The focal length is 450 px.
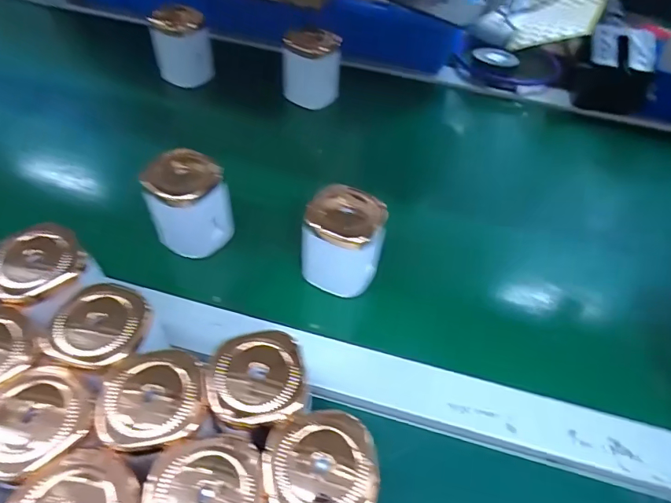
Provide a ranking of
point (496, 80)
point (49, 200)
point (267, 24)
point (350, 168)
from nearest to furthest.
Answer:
point (267, 24), point (496, 80), point (350, 168), point (49, 200)

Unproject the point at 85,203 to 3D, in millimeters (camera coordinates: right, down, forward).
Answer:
(-534, -103, 968)

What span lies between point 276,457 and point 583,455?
0.692ft

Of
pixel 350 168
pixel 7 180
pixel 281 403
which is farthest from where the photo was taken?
pixel 7 180

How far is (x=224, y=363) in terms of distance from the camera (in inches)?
10.01

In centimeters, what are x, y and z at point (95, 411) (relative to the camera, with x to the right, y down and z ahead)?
(-12.3, 8.2, 23.3)

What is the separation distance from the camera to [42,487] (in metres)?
0.210

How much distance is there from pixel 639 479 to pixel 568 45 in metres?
0.550

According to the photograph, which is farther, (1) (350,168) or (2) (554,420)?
(1) (350,168)

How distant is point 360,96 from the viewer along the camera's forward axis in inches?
24.96

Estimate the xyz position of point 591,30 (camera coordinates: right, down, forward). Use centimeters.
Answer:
(32.1, -27.7, 56.7)

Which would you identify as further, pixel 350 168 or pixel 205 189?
pixel 350 168

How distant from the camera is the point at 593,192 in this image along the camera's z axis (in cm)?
70.3

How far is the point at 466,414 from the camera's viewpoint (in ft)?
1.029

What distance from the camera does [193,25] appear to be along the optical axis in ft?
1.806

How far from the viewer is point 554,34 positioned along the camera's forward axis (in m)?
0.583

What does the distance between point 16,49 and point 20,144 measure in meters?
0.170

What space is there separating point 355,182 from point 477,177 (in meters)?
0.209

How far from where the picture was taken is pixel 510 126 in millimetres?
699

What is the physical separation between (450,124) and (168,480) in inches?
25.03

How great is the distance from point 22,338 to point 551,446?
333 mm

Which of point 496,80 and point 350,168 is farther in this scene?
point 350,168

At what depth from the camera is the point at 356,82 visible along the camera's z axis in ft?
2.032
